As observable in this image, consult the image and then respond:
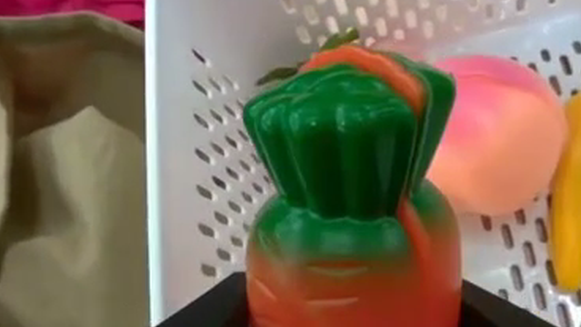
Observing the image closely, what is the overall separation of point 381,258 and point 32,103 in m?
0.19

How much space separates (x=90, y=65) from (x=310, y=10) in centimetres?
10.2

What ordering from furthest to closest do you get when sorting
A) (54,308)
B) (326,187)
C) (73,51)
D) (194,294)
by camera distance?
(73,51)
(54,308)
(194,294)
(326,187)

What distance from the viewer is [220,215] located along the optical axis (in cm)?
14.9

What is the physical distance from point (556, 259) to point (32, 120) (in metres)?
0.21

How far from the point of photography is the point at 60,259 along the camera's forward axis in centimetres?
17.6

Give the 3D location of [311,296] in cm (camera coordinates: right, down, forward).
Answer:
(0.4, 2.2, 8.5)

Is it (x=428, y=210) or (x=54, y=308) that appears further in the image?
(x=54, y=308)

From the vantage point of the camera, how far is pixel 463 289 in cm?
9.2

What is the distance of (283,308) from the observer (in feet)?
0.28

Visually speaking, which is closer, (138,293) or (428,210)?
(428,210)

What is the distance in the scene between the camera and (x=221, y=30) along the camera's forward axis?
166 mm

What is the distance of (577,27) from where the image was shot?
0.18 metres

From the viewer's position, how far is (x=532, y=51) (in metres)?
0.19

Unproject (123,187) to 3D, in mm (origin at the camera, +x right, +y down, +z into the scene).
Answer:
(-61, 9, 188)

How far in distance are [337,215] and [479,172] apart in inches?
3.20

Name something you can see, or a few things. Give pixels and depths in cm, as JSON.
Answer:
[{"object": "crumpled brown paper bag", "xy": [26, 233], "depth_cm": 18.0}, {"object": "orange toy carrot", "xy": [351, 310], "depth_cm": 8.4}, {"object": "pink fruit", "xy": [493, 138], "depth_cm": 14.6}]

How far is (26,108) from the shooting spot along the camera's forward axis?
21.8 cm
